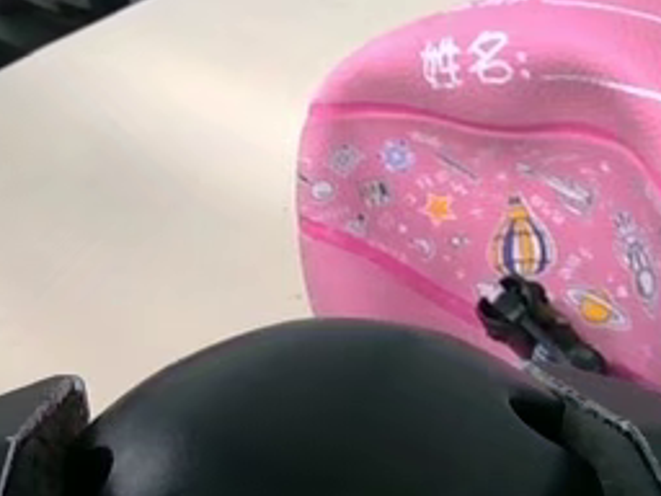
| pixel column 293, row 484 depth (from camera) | 7.5 centimeters |
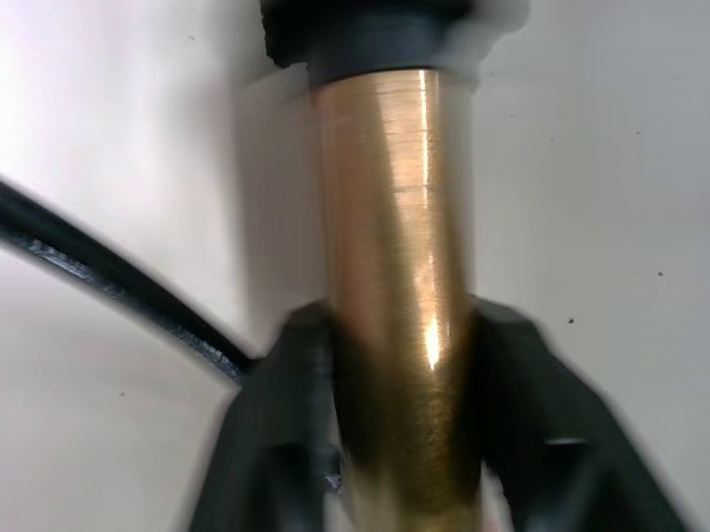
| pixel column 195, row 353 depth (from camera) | 10.0 centimeters |
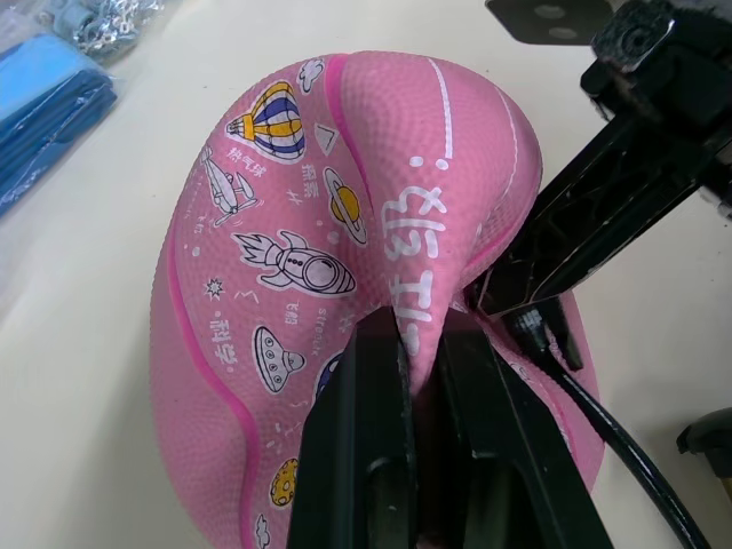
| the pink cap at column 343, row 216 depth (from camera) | 11.5 centimeters |
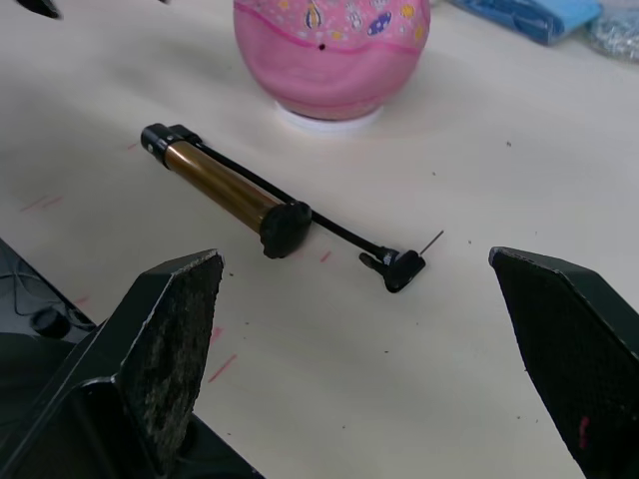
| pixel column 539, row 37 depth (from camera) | 52.1 centimeters |
